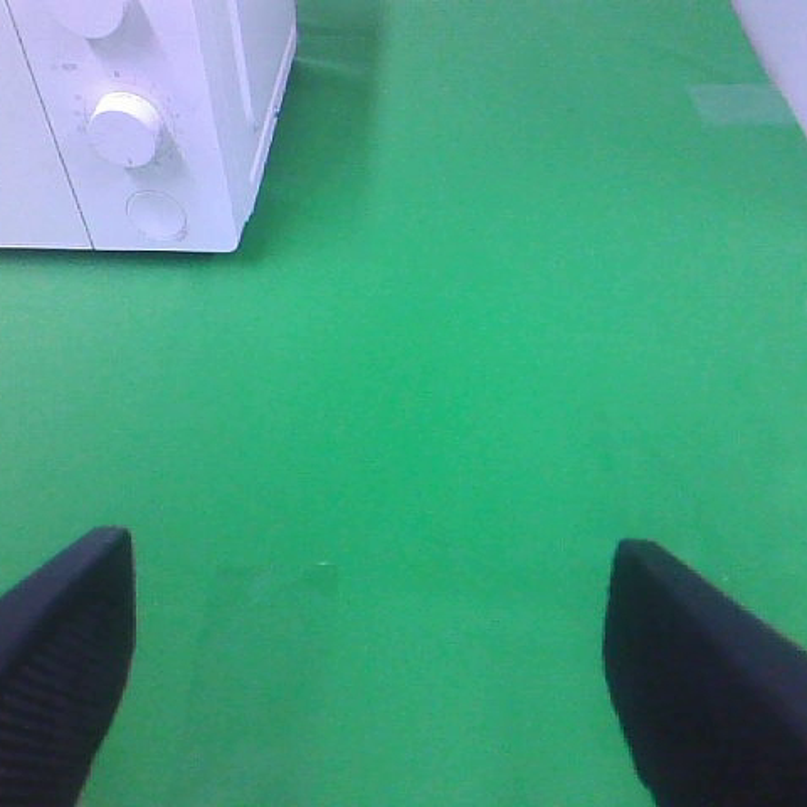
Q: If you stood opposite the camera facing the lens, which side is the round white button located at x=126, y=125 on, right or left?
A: Right
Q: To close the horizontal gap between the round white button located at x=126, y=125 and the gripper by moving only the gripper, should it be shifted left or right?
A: Left
